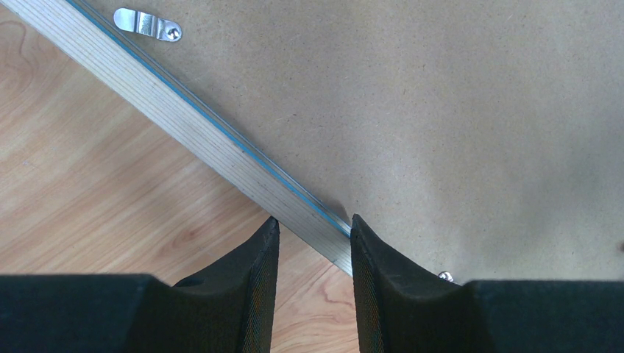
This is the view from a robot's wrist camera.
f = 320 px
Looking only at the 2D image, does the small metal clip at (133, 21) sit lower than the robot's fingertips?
Nope.
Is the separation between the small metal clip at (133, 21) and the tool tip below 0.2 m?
Yep.
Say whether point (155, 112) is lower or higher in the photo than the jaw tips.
Higher.
